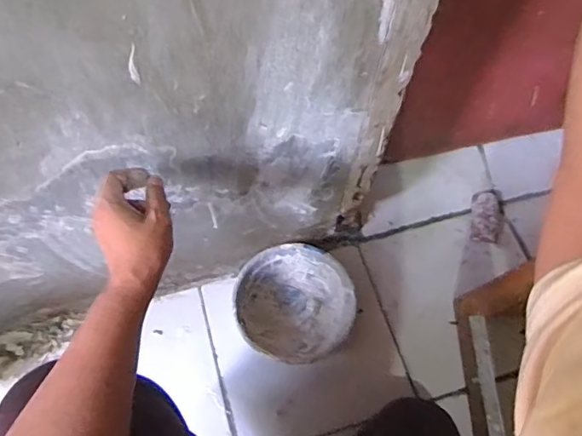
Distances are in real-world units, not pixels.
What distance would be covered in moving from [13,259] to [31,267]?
0.137 ft

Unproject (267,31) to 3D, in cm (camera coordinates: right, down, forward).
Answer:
(-2.1, -16.2, 43.2)

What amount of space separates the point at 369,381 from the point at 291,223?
319 millimetres

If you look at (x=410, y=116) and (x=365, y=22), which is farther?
(x=410, y=116)

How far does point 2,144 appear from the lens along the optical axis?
458 mm

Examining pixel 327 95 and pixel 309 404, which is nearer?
pixel 327 95

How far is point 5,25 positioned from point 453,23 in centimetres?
54.9

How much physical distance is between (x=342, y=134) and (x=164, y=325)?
49.6cm

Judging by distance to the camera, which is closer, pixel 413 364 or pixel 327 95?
pixel 327 95

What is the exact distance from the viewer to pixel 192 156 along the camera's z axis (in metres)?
0.570

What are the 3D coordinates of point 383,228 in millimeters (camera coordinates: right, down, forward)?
(184, 21, 985)

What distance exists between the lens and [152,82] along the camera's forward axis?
0.446 meters

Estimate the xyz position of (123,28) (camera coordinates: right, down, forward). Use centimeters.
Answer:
(-13.0, -14.7, 38.5)

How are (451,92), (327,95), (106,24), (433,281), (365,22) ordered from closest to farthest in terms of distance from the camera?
(106,24)
(365,22)
(327,95)
(451,92)
(433,281)

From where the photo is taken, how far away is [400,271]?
95.4 centimetres

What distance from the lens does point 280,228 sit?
32.64 inches

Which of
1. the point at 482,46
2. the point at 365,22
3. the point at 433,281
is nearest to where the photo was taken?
the point at 365,22

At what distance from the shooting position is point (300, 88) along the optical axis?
1.687 ft

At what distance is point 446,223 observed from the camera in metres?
0.970

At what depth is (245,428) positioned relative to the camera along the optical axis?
2.703 feet

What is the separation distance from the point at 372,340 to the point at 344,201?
274mm

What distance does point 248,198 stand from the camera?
2.286 feet

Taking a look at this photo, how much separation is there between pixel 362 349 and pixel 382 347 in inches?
1.39
